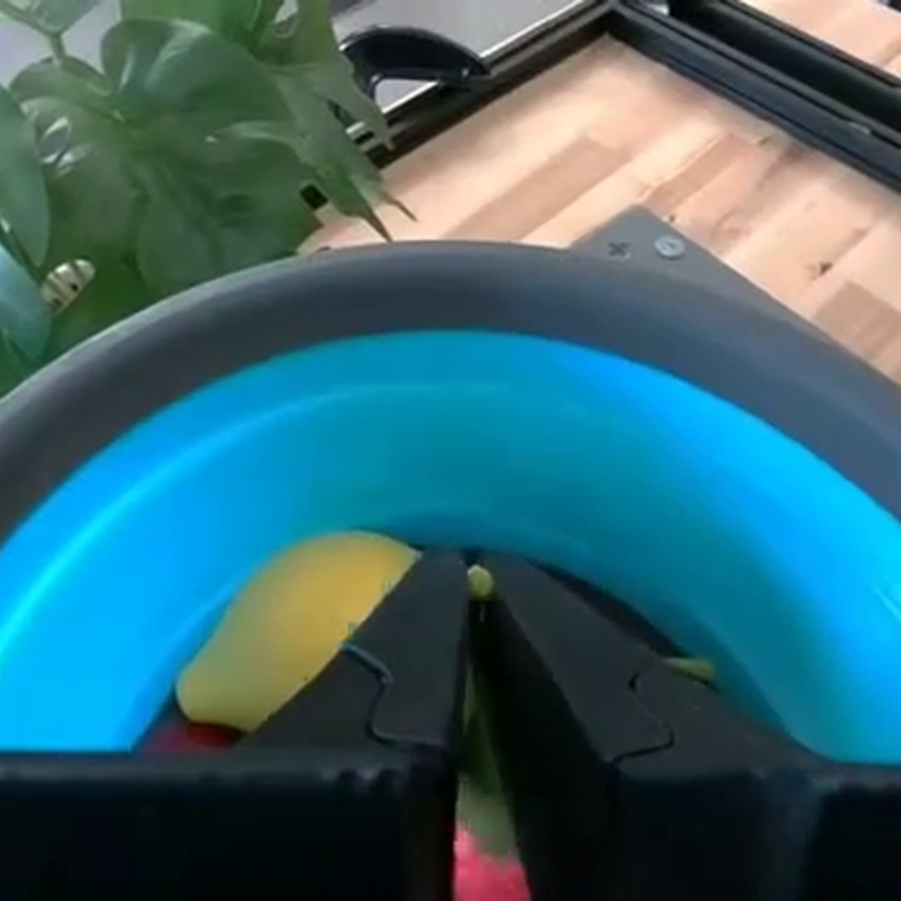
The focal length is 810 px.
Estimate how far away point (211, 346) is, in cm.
15.2
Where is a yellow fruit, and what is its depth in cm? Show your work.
Pixel: (314, 591)
Opposite edges: (200, 722), (365, 534)
Size in the image = sqrt((365 - 200)^2 + (722 - 534)^2) = 250 px
Actual size ≈ 5.1 cm
Distance from the camera = focal length * actual size / size in the image = 810 * 5.1 / 250 = 16.5 cm
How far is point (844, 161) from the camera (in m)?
0.512
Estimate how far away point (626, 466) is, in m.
0.168
